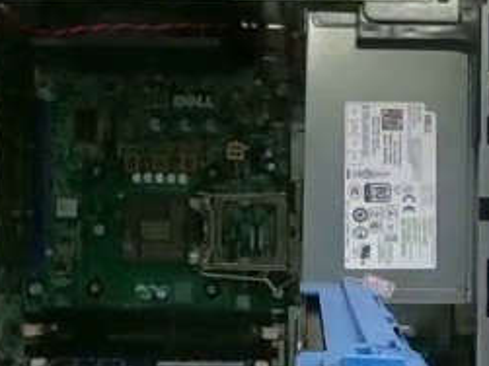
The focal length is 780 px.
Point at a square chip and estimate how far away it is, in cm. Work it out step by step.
Location: (156, 222)
Opposite edges: (123, 229), (186, 229)
Apparent span = 186 - 123 = 63 px
Actual span ≈ 4.0 cm
Distance from the camera = focal length * actual span / apparent span = 780 * 4.0 / 63 = 49.5 cm
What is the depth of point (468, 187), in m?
0.359
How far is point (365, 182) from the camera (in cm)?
36.0
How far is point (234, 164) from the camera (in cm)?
49.8
